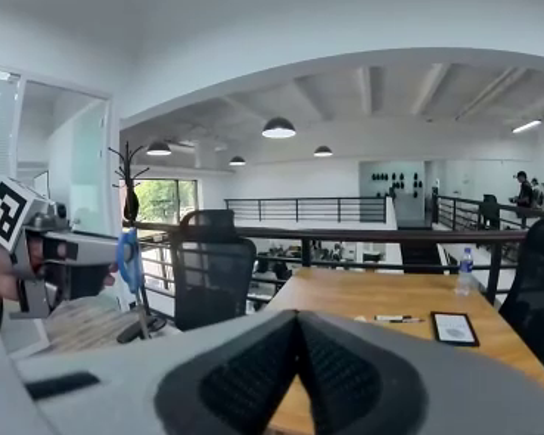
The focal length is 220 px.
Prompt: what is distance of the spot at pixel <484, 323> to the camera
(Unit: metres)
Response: About 0.58m.

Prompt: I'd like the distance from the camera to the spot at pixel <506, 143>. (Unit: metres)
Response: About 3.90m.

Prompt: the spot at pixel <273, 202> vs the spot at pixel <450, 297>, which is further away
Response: The spot at pixel <273, 202>.

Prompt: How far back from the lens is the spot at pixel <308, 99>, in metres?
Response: About 4.65m.

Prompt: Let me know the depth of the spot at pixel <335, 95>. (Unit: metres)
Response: About 4.50m.

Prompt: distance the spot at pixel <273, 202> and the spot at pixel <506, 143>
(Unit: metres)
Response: About 7.12m.

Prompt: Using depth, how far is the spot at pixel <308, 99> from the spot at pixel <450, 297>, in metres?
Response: About 4.93m.

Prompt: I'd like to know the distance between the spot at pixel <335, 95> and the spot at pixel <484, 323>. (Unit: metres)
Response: About 5.12m.

